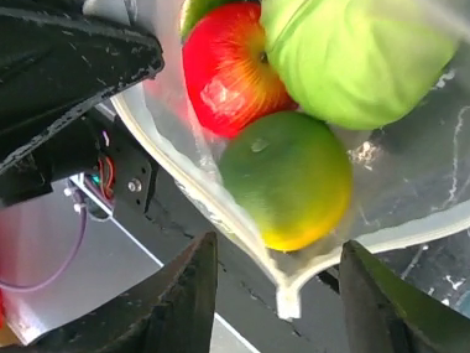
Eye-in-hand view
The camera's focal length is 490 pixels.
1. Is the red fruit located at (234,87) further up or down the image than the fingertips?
In the image, the red fruit located at (234,87) appears further up.
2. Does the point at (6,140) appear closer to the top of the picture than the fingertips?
Yes.
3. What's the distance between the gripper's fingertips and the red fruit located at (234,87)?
It measures 139 mm.
